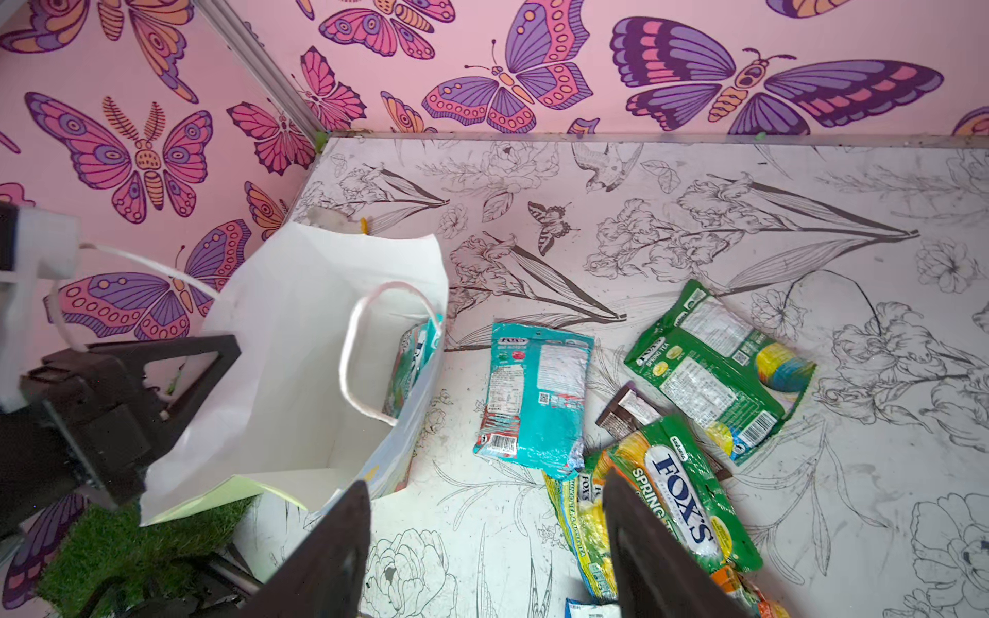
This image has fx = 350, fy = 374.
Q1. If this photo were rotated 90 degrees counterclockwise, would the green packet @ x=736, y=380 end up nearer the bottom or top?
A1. top

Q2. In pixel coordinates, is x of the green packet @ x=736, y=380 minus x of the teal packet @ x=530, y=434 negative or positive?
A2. positive

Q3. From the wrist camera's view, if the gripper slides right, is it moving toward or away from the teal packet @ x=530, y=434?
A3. toward

